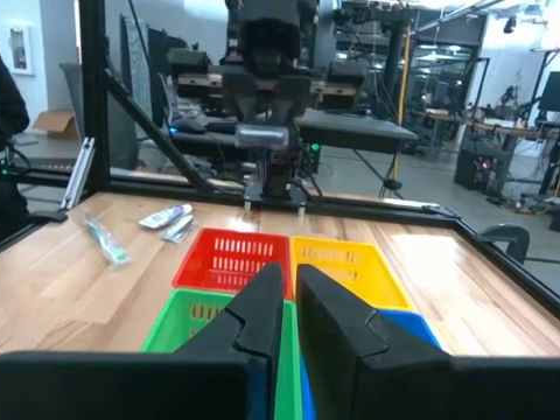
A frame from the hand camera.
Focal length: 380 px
viewer distance to the surface at (449,109) - 468.7cm
viewer distance to the surface at (9,23) - 368.8cm
viewer distance to the surface at (85,90) - 68.2cm
viewer distance to the surface at (449,261) - 62.2cm
viewer distance to the surface at (88,126) - 70.7cm
viewer distance to the surface at (183,313) - 33.6cm
the surface at (533,56) depth - 423.2cm
point-to-point distance the surface at (9,23)–the surface at (533,56) - 552.2cm
